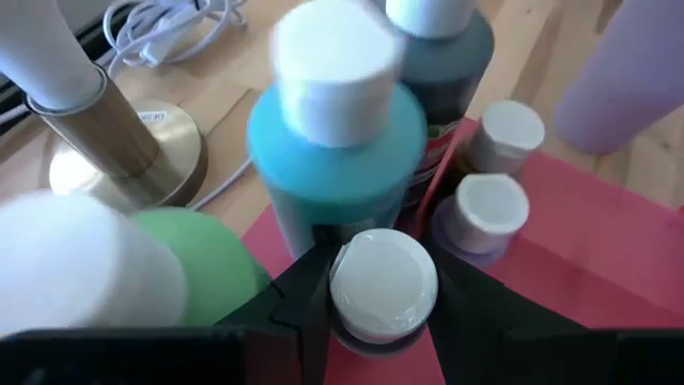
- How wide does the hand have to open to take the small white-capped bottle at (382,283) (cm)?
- 2.7cm.
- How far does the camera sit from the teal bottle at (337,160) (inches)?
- 3.4in.
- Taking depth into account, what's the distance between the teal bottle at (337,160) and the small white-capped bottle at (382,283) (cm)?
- 3.3cm.
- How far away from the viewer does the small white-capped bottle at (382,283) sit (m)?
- 0.088m.
